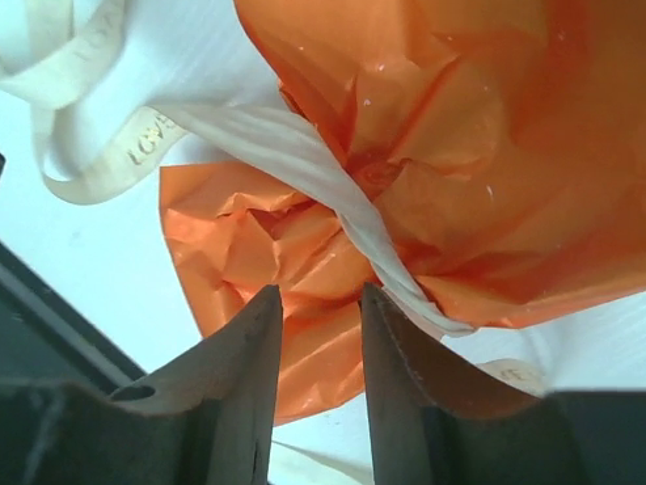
farther item, the ribbon at 296,164 vs the paper at 494,46	ribbon
sensor-to-pixel 15,66 distance (cm)	25.1
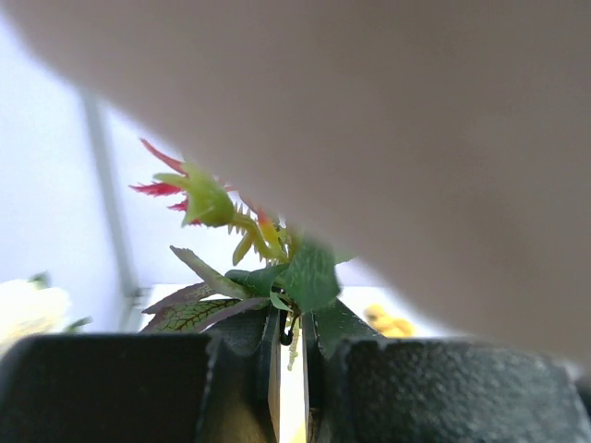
farther item, pixel 10,208 vs pixel 136,296	pixel 136,296
sensor-to-pixel 105,209 distance (cm)	79.0
